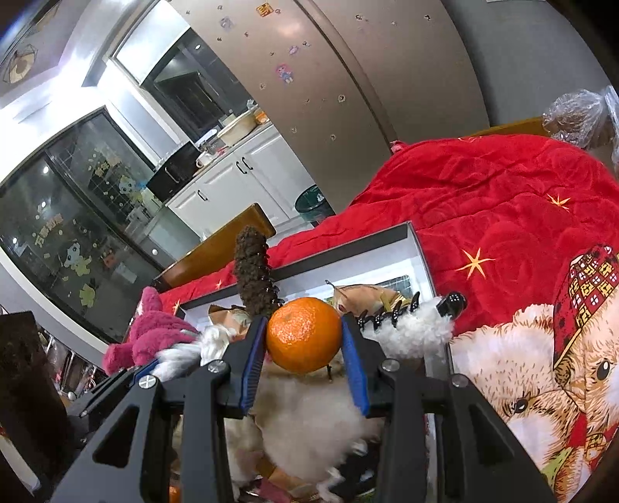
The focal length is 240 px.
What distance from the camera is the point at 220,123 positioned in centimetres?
167.1

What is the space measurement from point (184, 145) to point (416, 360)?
208.9cm

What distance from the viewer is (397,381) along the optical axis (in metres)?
0.069

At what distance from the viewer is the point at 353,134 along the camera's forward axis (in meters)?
0.880

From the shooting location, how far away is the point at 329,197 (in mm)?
1146

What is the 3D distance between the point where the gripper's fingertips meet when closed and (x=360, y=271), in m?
0.087

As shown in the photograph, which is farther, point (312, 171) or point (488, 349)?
point (312, 171)

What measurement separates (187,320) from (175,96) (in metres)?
2.160

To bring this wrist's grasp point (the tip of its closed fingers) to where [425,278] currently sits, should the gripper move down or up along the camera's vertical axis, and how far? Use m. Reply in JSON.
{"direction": "up", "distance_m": 0.023}

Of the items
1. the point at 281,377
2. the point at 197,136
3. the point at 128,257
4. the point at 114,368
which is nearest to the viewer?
the point at 281,377

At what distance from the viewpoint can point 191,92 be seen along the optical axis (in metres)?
1.490

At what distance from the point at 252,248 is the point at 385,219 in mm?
137

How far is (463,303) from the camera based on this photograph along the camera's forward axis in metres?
0.090

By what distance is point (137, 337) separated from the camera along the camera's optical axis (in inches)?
7.75

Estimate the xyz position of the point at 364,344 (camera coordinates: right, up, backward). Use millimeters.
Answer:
(26, -36, -93)

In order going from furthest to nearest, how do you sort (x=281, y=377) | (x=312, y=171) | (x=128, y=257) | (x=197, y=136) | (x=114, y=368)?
(x=197, y=136) > (x=128, y=257) > (x=312, y=171) > (x=114, y=368) > (x=281, y=377)

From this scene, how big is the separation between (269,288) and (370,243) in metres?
0.095

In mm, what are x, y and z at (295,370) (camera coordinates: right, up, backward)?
(-3, -51, -101)

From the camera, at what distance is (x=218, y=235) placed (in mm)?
529

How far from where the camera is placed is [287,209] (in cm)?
175.0

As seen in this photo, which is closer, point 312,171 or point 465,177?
point 465,177

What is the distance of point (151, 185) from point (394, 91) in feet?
6.299

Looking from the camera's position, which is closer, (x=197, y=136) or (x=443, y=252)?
(x=443, y=252)

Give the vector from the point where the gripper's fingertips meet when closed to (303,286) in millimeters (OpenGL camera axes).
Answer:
(-1, 11, -94)

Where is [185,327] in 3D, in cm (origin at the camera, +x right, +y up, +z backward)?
(-13.6, -7.9, -24.4)

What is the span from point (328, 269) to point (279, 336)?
0.368 ft

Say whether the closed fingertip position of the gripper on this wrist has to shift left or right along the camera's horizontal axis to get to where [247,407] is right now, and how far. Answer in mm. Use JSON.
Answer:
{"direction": "left", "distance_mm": 20}
